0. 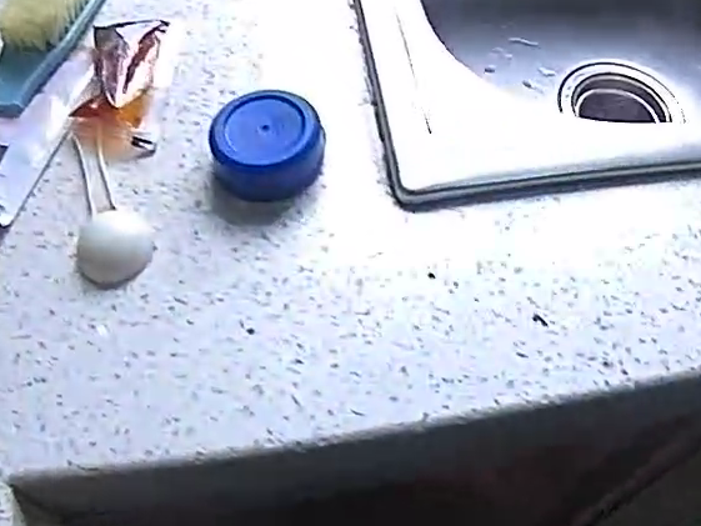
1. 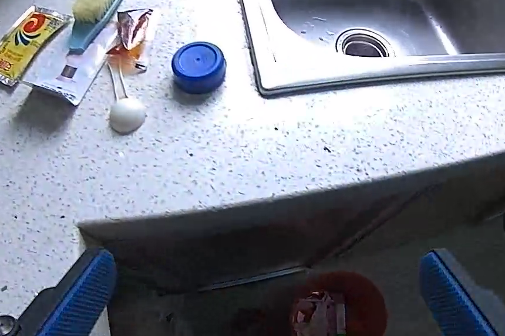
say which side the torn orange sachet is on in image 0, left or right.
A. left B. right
A
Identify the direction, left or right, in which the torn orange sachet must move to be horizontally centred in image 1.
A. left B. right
B
